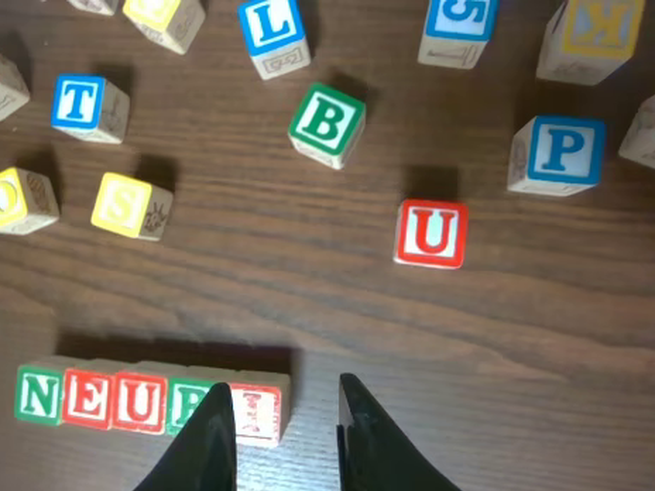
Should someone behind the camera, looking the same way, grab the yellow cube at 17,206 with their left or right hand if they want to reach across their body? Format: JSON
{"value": "right"}
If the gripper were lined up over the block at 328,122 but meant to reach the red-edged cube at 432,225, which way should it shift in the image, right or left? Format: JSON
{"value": "right"}
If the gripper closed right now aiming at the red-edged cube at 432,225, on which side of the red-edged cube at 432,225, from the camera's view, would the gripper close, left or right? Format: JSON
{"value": "left"}
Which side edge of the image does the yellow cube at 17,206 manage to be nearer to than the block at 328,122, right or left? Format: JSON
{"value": "left"}
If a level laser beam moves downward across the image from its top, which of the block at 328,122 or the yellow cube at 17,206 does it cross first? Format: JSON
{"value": "the block"}
